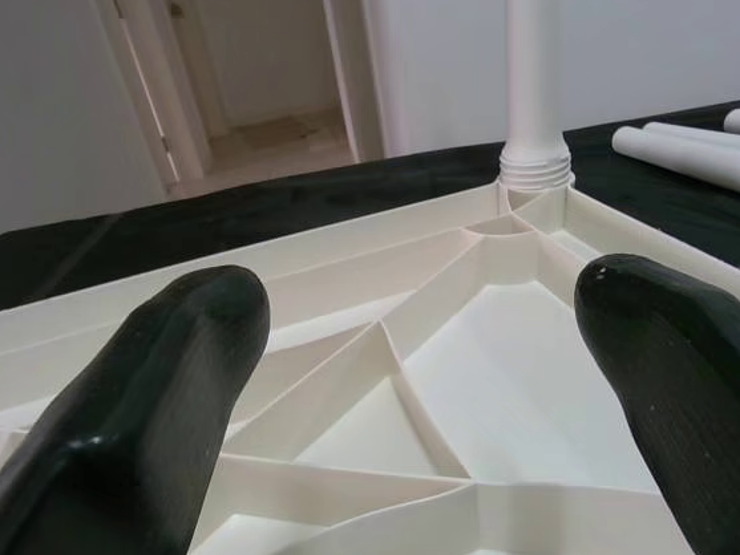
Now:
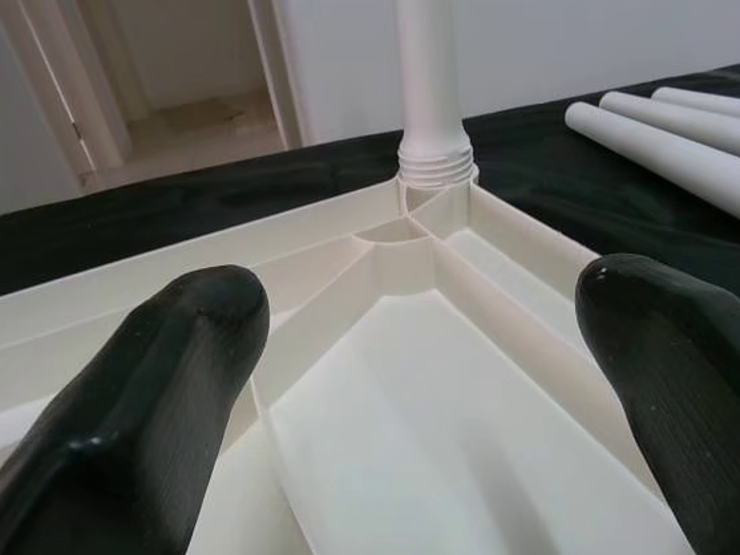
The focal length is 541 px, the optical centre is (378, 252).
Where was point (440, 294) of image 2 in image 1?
[541, 285]
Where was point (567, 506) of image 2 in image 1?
hidden
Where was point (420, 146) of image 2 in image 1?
[522, 153]
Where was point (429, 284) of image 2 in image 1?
[531, 276]
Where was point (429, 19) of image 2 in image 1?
[538, 34]
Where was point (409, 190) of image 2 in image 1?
[510, 192]
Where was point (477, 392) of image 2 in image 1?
[585, 368]
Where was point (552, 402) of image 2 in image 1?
hidden
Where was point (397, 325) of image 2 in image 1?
[503, 311]
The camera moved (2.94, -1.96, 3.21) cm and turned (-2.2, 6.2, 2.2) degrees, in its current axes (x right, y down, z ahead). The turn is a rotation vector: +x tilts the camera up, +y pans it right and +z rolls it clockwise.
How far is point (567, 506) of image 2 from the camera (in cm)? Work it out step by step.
Same point in image 1: hidden, so can't triangulate
Depth by eye ≈ 18.3 cm
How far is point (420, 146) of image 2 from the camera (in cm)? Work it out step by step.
Same point in image 1: (522, 153)
Lens distortion: small
Corrected for the turn = (522, 153) rotated by (2.2, -6.2, -2.2) degrees = (458, 130)
Disparity in x = 458 - 420 = 38 px
Pixels from centre = 458 - 378 = 80 px
Depth = (focal length · move right - pixels from centre · move ahead) / disparity = (541 · 2.94 - 80 · 3.21) / 38 = (1590.54 - 256.8) / 38 = 1333.74 / 38 = 35.1 cm
